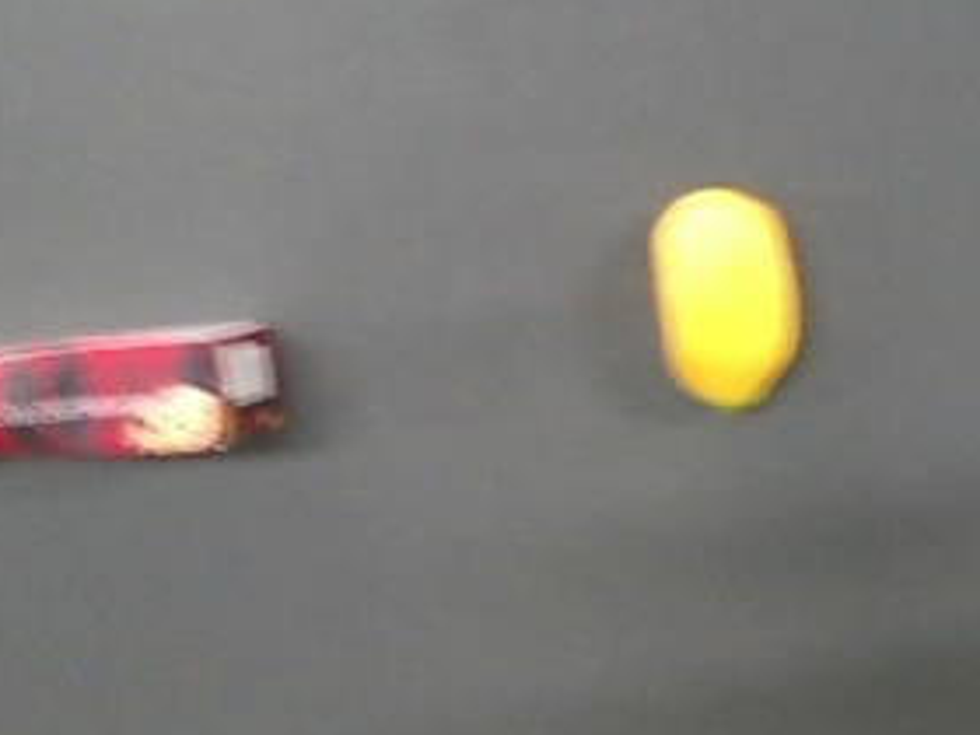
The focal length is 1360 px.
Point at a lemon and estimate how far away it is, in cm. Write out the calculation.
Location: (726, 302)
Edge pixels: (717, 191), (739, 411)
Apparent size = √((739 − 717)² + (411 − 191)²) = 221 px
Real size ≈ 8.4 cm
Distance from the camera = focal length × real size ÷ apparent size = 1360 × 8.4 ÷ 221 = 51.7 cm
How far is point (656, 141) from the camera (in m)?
0.522
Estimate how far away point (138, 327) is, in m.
0.545
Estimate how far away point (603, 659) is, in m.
0.579
